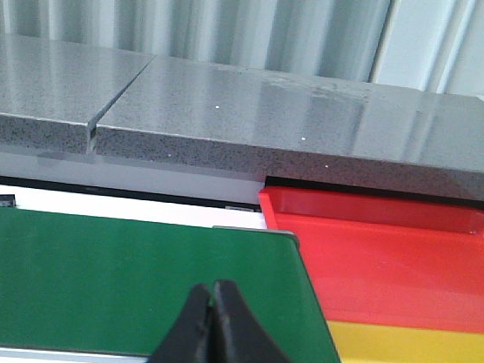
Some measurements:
How far past the fingertips, in the pointing direction, is the red tray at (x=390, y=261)? 0.342 m.
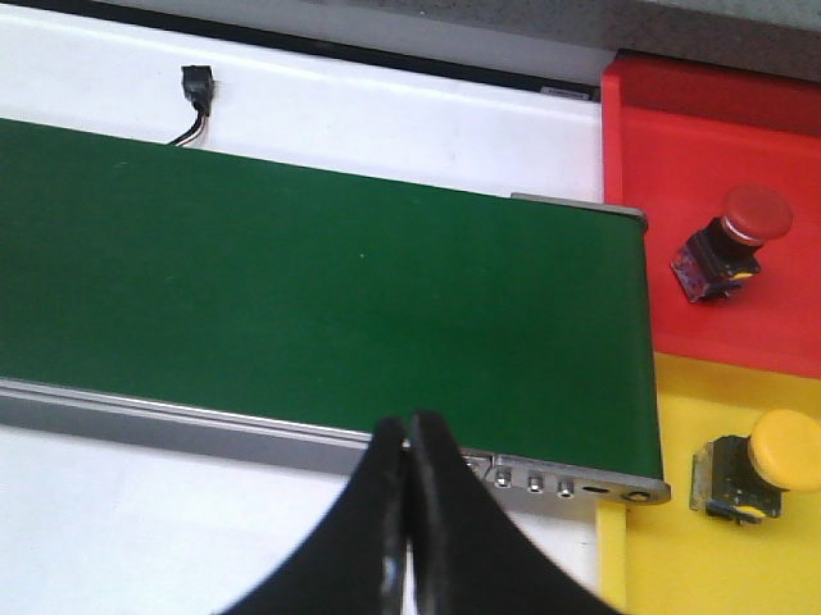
How far past the fingertips, in the pointing direction, is the yellow button at (x=785, y=438)? 0.148 m.
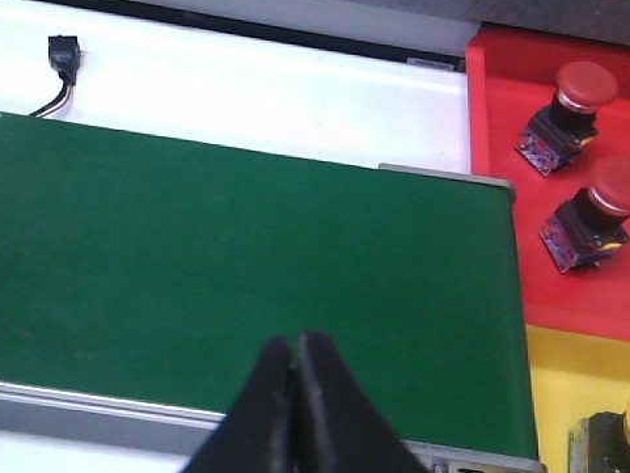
How far past the fingertips, in the pointing direction, is the green conveyor belt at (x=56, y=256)? 0.186 m.
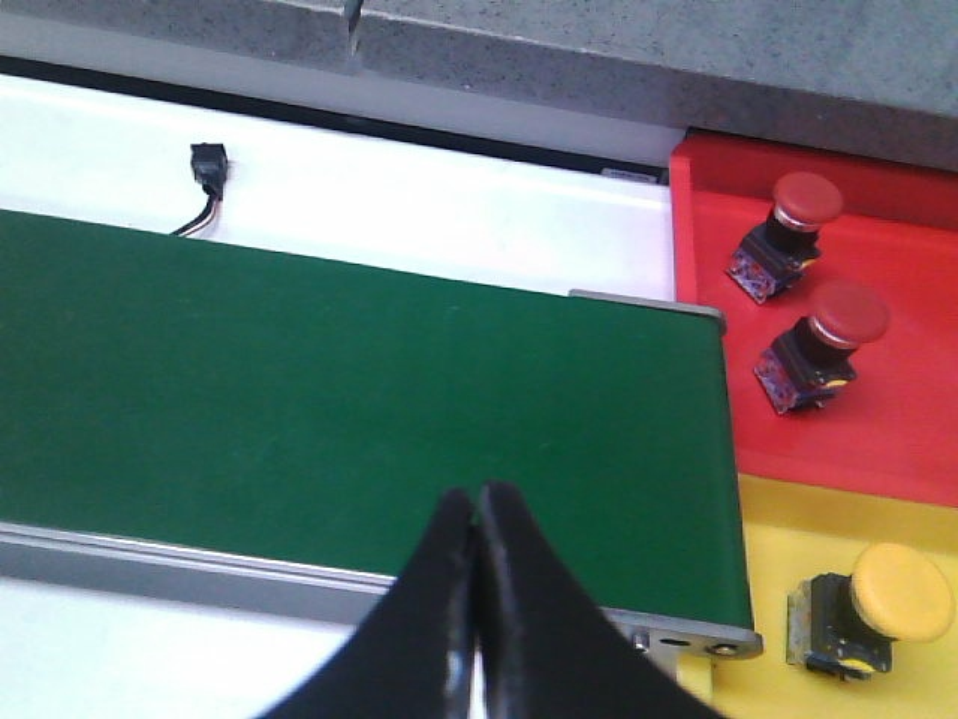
How far past the fingertips, in the pointing direction, is the red tray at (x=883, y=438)? 0.269 m.
